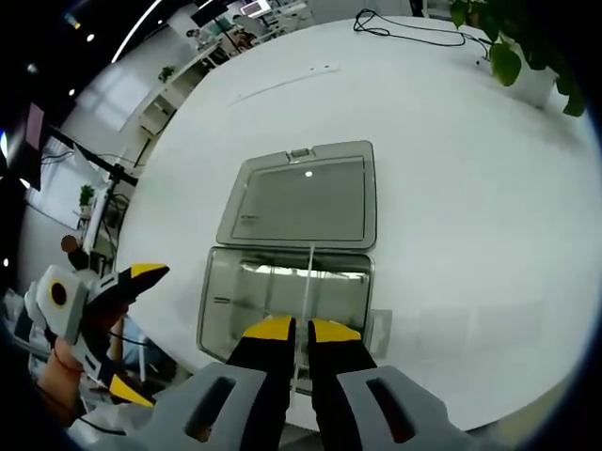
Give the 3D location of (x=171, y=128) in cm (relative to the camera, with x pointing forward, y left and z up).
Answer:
(58.5, 51.2, 40.3)

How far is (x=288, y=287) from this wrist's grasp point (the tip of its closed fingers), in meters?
0.073

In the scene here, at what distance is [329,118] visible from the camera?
254mm

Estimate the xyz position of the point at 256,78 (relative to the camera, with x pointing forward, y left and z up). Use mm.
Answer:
(424, 126, 423)

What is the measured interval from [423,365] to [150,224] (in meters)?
0.550

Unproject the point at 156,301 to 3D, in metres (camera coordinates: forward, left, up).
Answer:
(0.285, 0.273, -0.133)

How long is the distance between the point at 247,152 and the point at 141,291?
25.5cm

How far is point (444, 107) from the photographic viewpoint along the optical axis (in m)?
0.188

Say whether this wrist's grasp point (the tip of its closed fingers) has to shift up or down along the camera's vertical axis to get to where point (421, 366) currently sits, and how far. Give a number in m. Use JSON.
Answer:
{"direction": "down", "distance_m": 0.059}

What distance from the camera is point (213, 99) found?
1.615 feet

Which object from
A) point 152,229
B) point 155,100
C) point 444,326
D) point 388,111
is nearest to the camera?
point 444,326

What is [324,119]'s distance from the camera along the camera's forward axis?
258 millimetres

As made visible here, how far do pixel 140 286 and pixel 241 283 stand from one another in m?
0.121

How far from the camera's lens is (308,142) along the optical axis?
25.3cm

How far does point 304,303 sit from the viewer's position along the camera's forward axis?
18.1 centimetres

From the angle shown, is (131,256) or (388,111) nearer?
(388,111)

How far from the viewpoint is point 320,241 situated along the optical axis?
0.561 feet

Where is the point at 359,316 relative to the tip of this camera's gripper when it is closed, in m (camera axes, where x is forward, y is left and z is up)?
(0.035, -0.048, -0.015)

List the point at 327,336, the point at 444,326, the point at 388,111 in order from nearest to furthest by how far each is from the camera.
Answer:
1. the point at 327,336
2. the point at 444,326
3. the point at 388,111

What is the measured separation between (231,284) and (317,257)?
112 millimetres

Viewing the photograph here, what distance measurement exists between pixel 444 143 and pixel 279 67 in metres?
0.466

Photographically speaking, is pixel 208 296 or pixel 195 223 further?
pixel 195 223

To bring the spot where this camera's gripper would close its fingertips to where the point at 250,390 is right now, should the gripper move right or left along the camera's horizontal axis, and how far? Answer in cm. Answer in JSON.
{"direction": "left", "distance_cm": 2.1}

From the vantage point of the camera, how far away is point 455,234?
0.147 metres

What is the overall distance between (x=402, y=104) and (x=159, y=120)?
16.080ft

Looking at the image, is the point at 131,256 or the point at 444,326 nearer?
the point at 444,326

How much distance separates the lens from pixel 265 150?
0.281 m
